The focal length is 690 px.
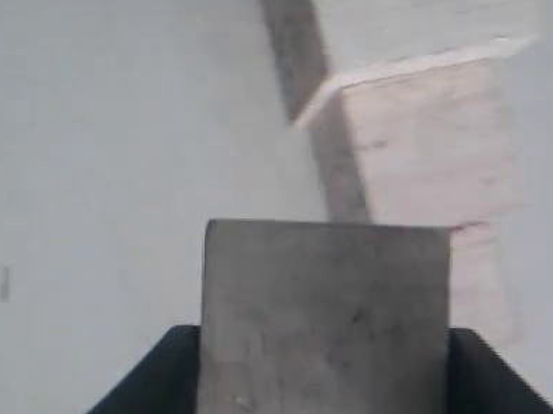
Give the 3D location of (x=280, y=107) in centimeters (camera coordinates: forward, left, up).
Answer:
(30.7, -0.2, 4.4)

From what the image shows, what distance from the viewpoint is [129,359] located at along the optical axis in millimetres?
289

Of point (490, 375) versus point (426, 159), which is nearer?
point (490, 375)

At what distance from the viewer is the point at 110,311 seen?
290mm

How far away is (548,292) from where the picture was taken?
31.6cm

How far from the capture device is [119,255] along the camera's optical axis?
29.2 cm

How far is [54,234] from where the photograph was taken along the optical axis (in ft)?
0.951

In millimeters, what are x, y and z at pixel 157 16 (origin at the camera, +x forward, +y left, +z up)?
(303, 51, 83)

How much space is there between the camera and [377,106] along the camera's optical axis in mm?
249

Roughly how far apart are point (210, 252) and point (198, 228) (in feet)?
0.633

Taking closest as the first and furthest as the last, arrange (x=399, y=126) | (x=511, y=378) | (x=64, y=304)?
(x=511, y=378), (x=399, y=126), (x=64, y=304)

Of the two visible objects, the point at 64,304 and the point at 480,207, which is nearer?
the point at 480,207

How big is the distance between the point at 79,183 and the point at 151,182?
2.9 cm

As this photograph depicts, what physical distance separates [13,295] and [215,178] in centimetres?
9.2

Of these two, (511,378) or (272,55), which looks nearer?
(511,378)

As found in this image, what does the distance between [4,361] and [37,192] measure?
67 millimetres

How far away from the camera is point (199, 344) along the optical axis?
107mm

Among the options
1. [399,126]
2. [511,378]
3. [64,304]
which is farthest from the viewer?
[64,304]

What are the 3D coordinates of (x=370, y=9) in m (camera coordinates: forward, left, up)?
(0.233, -0.032, 0.067)

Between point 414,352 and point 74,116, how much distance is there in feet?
0.745

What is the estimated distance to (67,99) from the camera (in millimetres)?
295

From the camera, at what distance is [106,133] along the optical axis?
29.6 centimetres

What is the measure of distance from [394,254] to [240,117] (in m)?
0.208
